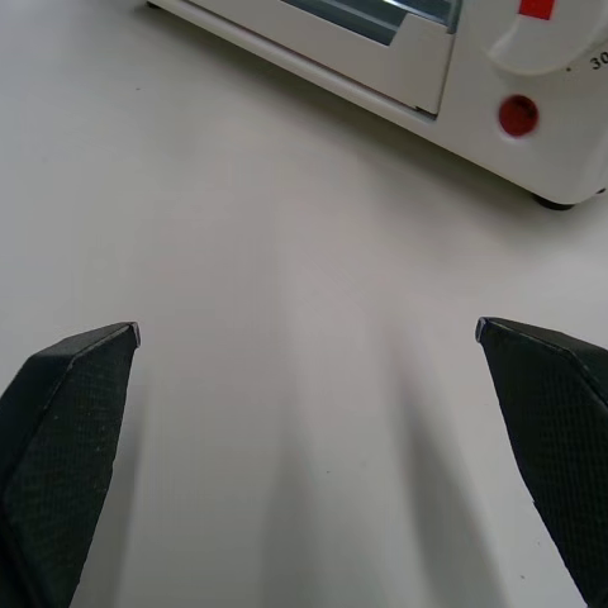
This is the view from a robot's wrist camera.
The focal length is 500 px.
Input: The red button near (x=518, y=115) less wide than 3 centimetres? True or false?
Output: True
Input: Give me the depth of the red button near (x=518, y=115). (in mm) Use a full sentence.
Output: The red button near (x=518, y=115) appears at a camera distance of 171 millimetres.
